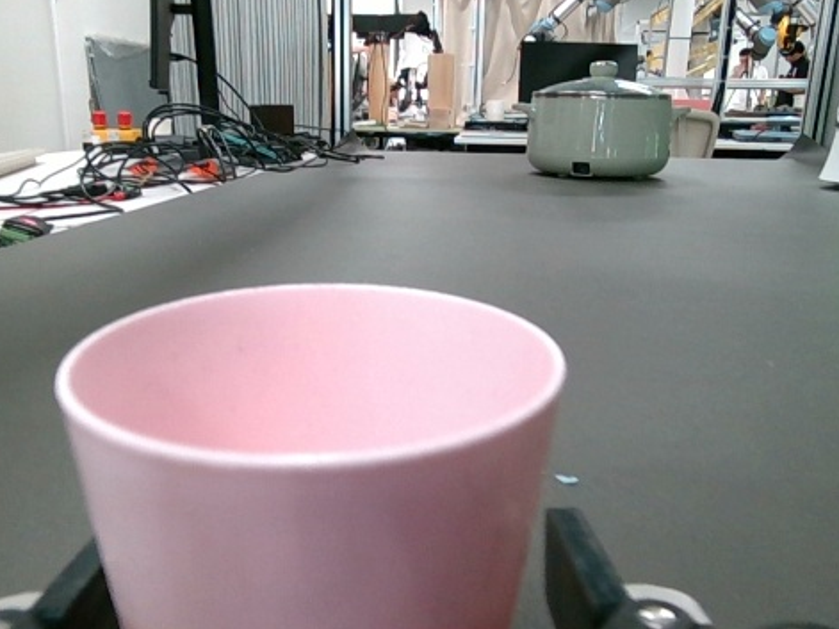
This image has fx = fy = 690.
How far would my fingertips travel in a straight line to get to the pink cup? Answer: 10.0 centimetres away.
